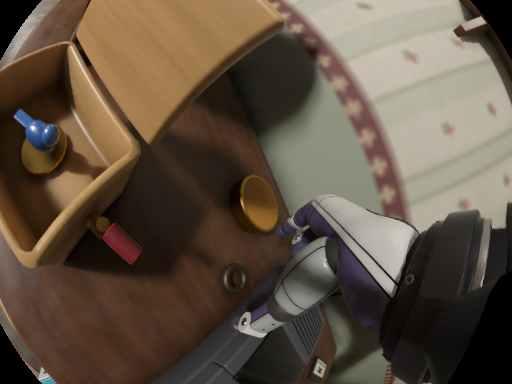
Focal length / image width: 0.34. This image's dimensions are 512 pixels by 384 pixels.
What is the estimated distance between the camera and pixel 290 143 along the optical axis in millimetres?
355

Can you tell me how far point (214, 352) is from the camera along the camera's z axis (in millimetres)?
110

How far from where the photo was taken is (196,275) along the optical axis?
0.165 metres

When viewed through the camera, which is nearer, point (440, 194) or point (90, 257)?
point (90, 257)

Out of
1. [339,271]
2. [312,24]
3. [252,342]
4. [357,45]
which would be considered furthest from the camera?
[312,24]

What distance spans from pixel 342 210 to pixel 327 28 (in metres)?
0.411

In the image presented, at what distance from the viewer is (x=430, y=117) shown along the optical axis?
0.184 metres

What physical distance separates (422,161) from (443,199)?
95mm

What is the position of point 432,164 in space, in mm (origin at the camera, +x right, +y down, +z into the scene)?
(336, -52, 204)

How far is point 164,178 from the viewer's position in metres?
0.173

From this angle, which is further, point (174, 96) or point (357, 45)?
point (357, 45)

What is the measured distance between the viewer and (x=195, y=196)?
0.200 m

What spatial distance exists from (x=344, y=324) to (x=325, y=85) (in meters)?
0.636

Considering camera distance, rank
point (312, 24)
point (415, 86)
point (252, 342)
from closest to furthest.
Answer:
point (252, 342), point (415, 86), point (312, 24)

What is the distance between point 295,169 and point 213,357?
35.0 cm

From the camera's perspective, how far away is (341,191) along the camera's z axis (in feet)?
1.052

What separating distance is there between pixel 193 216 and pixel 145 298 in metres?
0.105

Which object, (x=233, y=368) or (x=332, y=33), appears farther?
(x=332, y=33)

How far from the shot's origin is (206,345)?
0.121m

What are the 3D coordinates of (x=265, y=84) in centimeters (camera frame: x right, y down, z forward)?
(2.2, -24.9, 34.8)

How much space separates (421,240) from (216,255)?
0.198 metres

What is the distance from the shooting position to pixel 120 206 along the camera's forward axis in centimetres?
12.6

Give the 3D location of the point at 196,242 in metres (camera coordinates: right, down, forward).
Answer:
(-0.066, 0.056, 0.180)
